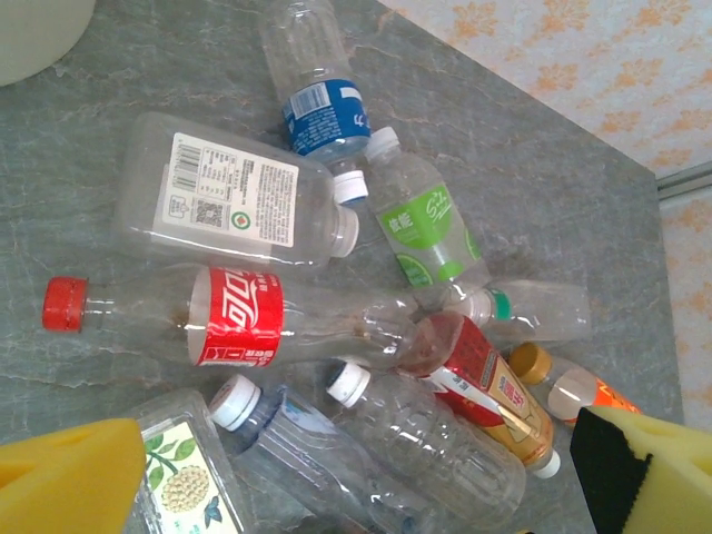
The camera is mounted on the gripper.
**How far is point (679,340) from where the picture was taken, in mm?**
Point (679,340) sits about 673 mm away.

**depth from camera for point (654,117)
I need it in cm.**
Close to 60.1 cm.

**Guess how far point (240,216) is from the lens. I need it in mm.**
About 282 mm.

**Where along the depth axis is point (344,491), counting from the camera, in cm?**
About 30.5 cm from the camera.

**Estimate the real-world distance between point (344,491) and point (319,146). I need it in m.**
Best guess: 0.250 m.

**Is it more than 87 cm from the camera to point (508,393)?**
No

